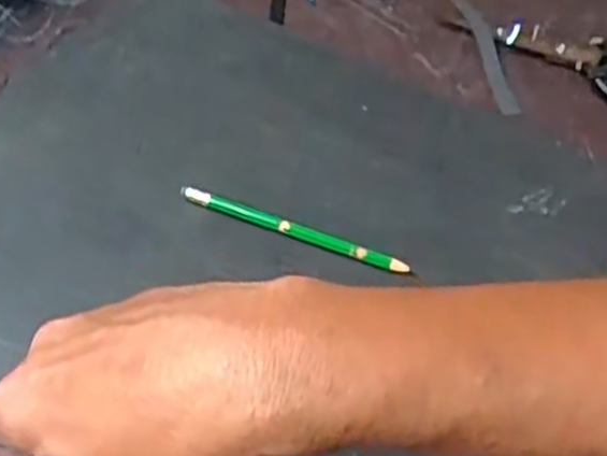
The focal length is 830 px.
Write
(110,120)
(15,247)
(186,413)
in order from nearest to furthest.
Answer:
(186,413)
(15,247)
(110,120)

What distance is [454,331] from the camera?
25.5 cm

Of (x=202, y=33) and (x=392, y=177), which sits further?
(x=202, y=33)

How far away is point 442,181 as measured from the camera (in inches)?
19.85

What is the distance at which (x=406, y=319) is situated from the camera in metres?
0.26

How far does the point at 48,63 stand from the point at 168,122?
11.6 centimetres

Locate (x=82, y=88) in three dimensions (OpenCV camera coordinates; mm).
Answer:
(-151, -95, 564)

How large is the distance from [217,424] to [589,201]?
0.33 m

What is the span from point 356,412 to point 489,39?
422mm

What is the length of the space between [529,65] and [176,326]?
0.41 metres

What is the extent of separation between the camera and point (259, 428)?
0.783 feet

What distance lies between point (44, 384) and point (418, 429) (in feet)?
0.41

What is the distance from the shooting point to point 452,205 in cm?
49.3

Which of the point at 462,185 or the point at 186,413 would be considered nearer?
the point at 186,413

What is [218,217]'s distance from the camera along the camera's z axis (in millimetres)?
481

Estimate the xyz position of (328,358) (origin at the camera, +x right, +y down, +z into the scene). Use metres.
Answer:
(0.007, 0.038, 0.244)

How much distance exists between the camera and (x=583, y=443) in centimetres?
25.1

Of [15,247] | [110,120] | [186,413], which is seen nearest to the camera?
[186,413]

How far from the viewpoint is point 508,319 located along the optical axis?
26.0 cm

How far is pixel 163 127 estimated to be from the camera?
52.9 cm

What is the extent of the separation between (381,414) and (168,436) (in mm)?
64

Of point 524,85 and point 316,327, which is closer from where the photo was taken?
point 316,327

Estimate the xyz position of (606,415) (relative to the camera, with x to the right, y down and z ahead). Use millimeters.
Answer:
(90, 56, 249)
